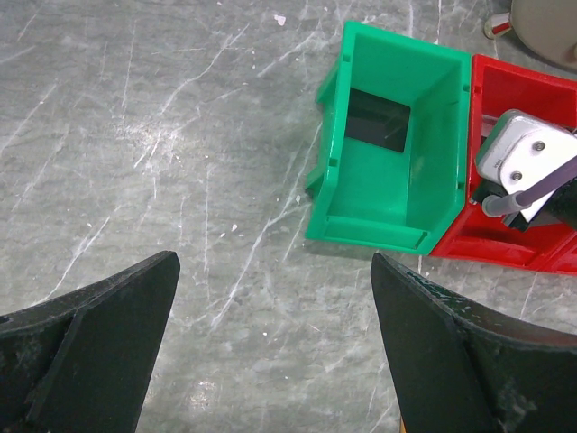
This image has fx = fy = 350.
> What's the range from the camera to pixel (373, 115)?
~36.8 centimeters
> Range to pixel (251, 37)?
~35.8 centimeters
> depth from camera for pixel (540, 31)
~36.8 centimeters
